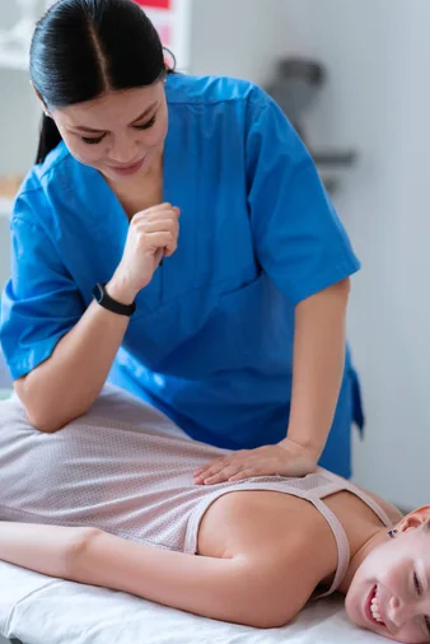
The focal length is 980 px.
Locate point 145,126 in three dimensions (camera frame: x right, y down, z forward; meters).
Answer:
(-0.09, -0.26, 1.30)

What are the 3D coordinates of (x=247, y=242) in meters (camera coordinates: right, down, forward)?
(0.05, -0.12, 1.52)

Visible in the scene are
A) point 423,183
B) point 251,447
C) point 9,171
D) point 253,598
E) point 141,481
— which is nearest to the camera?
point 253,598

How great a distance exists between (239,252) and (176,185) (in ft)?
0.47

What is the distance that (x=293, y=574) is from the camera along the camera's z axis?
4.05 feet

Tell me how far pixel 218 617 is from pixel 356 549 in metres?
0.24

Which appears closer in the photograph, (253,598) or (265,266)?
(253,598)

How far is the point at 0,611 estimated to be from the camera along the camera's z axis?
1213mm

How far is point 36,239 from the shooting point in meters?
1.49

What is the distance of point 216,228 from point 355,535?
0.50m

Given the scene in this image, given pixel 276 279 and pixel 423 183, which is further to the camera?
pixel 423 183

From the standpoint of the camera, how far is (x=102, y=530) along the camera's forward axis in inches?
54.7

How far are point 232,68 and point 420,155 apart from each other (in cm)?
52

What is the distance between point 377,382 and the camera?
2.66 m

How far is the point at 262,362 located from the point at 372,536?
0.37 meters

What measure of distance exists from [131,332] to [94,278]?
11 centimetres

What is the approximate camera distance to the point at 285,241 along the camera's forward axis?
4.90ft

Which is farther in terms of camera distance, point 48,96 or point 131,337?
point 131,337

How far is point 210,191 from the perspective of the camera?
59.3 inches

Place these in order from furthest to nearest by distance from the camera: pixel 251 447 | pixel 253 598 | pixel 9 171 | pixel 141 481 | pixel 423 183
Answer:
1. pixel 9 171
2. pixel 423 183
3. pixel 251 447
4. pixel 141 481
5. pixel 253 598

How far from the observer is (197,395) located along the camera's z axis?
1653 mm

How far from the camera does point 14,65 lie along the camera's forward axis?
8.22 feet

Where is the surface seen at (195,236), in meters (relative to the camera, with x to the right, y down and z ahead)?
(-0.03, -0.13, 1.52)
